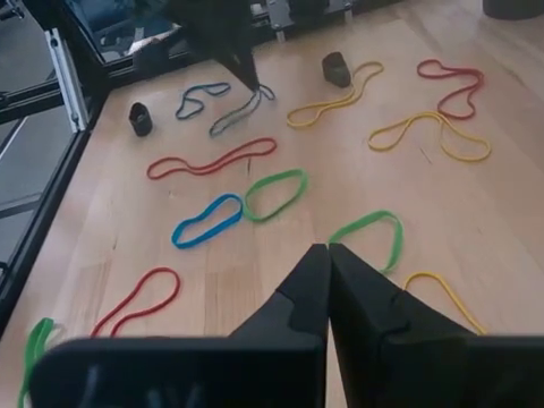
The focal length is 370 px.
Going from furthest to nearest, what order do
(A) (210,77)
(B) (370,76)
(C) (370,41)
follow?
(A) (210,77) → (C) (370,41) → (B) (370,76)

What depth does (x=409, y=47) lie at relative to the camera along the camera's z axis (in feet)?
1.512

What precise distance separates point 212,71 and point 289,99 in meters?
0.177

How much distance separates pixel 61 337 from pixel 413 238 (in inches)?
11.36

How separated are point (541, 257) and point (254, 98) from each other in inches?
14.30

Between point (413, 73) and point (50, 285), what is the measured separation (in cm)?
43.9

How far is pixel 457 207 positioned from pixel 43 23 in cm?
59.9

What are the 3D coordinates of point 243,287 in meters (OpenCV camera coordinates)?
(-0.022, 0.064, 0.286)

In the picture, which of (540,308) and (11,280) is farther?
(11,280)

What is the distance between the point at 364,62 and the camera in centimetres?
46.5

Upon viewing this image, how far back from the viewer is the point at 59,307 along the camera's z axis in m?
0.325

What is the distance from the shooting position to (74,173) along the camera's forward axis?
473mm

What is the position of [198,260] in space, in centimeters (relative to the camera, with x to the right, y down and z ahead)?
(-6.2, 4.8, 31.7)

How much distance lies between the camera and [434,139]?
33.5 cm

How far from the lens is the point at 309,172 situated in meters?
0.353

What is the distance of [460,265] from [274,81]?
349 mm

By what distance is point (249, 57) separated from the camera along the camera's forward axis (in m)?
0.385

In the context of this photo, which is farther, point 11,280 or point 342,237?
point 11,280

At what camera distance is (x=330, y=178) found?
0.341 metres

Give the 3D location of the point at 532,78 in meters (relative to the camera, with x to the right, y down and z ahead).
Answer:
(0.265, -0.128, 0.355)

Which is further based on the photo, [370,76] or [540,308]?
[370,76]

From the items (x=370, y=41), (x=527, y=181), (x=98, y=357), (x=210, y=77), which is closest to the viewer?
(x=98, y=357)

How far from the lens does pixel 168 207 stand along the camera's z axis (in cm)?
37.6
